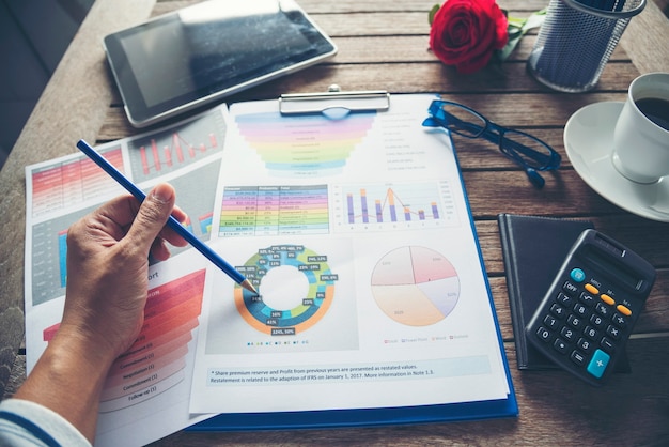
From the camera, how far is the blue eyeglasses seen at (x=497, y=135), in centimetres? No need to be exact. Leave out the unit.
53
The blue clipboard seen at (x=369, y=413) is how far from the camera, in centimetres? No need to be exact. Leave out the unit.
40
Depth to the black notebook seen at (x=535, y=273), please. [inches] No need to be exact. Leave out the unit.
18
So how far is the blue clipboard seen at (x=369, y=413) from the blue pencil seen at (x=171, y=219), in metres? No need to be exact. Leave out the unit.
0.20
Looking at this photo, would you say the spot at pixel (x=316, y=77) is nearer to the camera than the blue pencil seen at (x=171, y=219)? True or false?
false
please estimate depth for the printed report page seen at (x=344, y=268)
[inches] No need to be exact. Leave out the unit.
18
